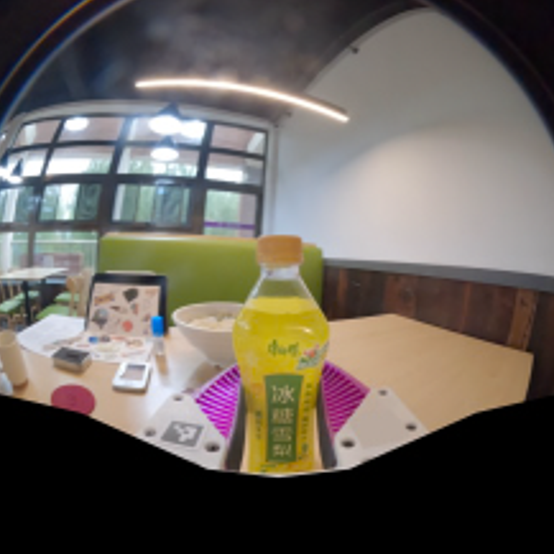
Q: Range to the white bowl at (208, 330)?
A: 310 mm.
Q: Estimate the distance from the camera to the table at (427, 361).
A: 403 mm.
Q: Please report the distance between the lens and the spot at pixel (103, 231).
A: 2198 mm.
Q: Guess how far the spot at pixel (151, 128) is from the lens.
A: 2237 mm.
